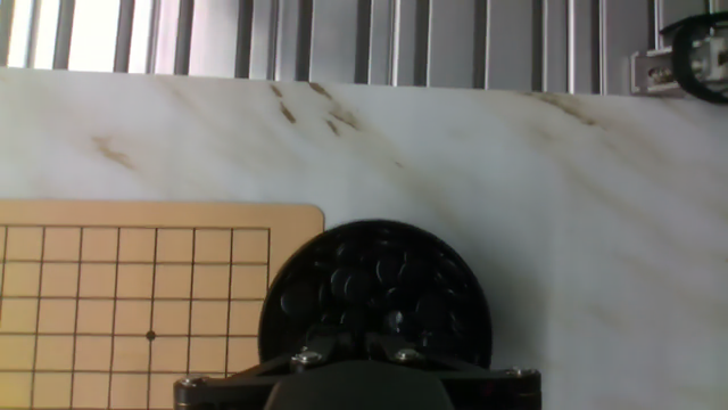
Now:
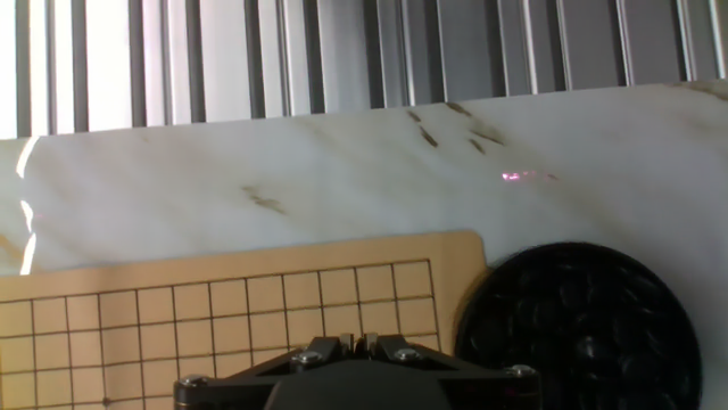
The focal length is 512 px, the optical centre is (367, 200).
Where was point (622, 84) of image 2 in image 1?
[479, 87]
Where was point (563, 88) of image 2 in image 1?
[423, 83]
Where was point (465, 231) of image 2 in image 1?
[309, 205]
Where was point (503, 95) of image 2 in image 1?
[365, 82]
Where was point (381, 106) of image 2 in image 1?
[246, 76]
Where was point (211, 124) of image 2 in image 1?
[70, 72]
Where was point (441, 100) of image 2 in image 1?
[305, 79]
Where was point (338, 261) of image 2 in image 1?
[179, 220]
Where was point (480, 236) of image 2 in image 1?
[323, 212]
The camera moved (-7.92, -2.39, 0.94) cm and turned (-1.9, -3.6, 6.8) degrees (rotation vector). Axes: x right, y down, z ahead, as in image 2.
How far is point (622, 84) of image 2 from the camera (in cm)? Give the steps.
In image 1: (479, 87)
Lens distortion: small
Without the rotation = (479, 87) rotated by (1.9, 3.6, -6.8) degrees = (499, 52)
Shift in x = 499 - 622 = -123 px
Pixels from centre = 499 - 367 = 132 px
Depth = (focal length · move right - pixels from centre · move ahead) / shift = (512 · (-7.92) - 132 · 0.94) / (-123) = (-4055.04 - 124.08) / (-123) = -4179.12 / (-123) = 34.0 cm
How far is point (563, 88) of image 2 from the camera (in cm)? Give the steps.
In image 1: (423, 83)
Lens distortion: small
Without the rotation = (423, 83) rotated by (1.9, 3.6, -6.8) degrees = (441, 56)
Shift in x = 441 - 563 = -122 px
Pixels from centre = 441 - 367 = 74 px
Depth = (focal length · move right - pixels from centre · move ahead) / shift = (512 · (-7.92) - 74 · 0.94) / (-122) = (-4055.04 - 69.56) / (-122) = -4124.6 / (-122) = 33.8 cm
